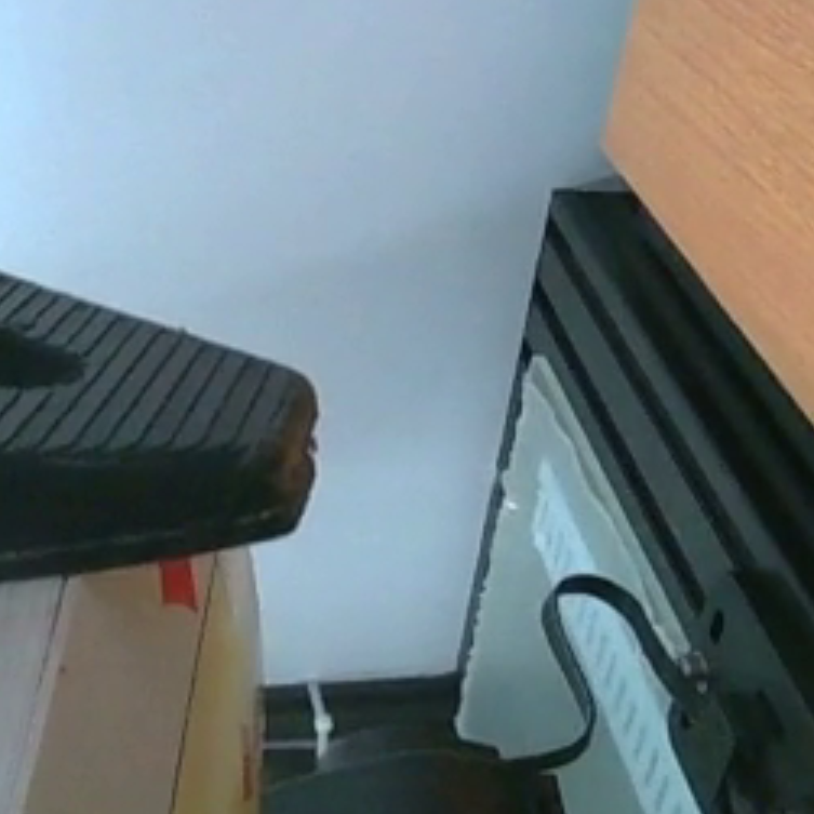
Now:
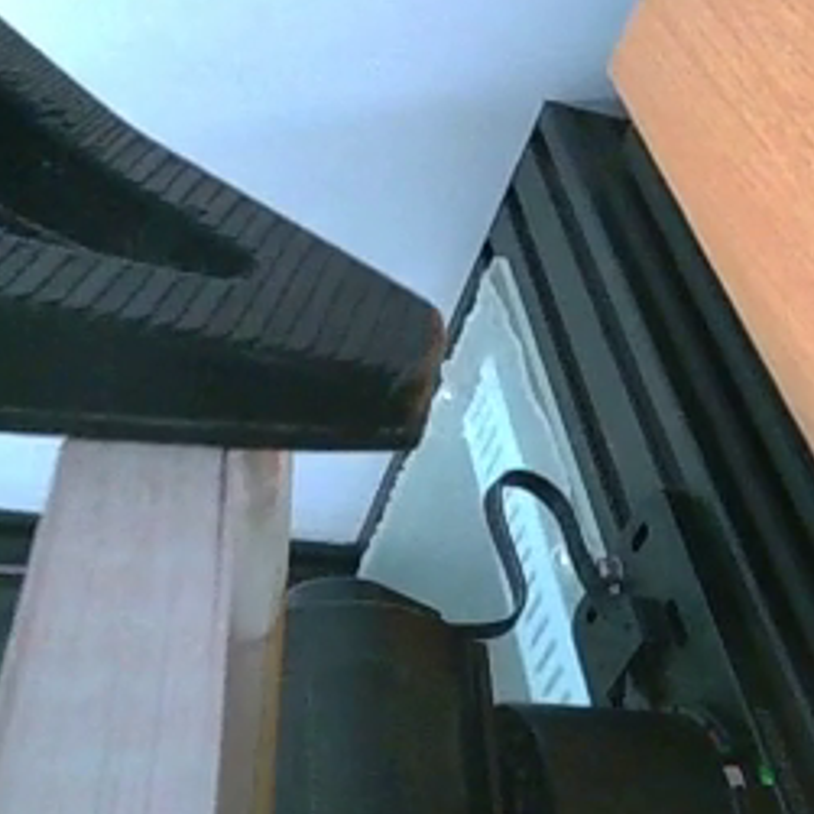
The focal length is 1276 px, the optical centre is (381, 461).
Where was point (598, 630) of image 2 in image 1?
[693, 735]
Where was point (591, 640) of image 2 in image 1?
[689, 747]
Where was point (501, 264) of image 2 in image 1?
[540, 362]
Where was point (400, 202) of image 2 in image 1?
[428, 320]
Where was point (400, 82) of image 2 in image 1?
[401, 201]
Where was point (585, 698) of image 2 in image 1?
out of view
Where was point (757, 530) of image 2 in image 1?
out of view
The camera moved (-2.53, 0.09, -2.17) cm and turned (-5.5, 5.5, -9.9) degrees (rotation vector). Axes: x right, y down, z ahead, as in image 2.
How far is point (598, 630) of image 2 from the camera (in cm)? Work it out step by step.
In image 1: (693, 735)
Lens distortion: small
Corrected for the turn = (693, 735) rotated by (5.5, -5.5, 9.9) degrees = (523, 643)
Shift in x = 523 - 598 = -75 px
Pixels from centre = 523 - 381 = 142 px
Depth = (focal length · move right - pixels from centre · move ahead) / shift = (1276 · (-2.53) - 142 · (-2.17)) / (-75) = (-3228.28 - (-308.14)) / (-75) = -2920.14 / (-75) = 38.9 cm
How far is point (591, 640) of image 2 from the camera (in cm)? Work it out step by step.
In image 1: (689, 747)
Lens distortion: small
Corrected for the turn = (689, 747) rotated by (5.5, -5.5, 9.9) degrees = (517, 654)
Shift in x = 517 - 591 = -74 px
Pixels from centre = 517 - 381 = 136 px
Depth = (focal length · move right - pixels from centre · move ahead) / shift = (1276 · (-2.53) - 136 · (-2.17)) / (-74) = (-3228.28 - (-295.12)) / (-74) = -2933.16 / (-74) = 39.6 cm
